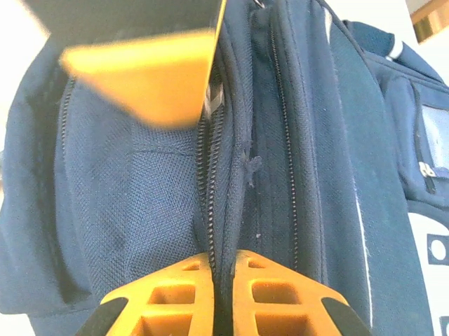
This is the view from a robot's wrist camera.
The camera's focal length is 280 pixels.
Work out how much the end effector should move sideways and vertically to point at the open zip near (223, 231). Left 0.0 cm and up 1.9 cm.
Give the depth of the open zip near (223, 231) relative to the camera. 8.0 cm.
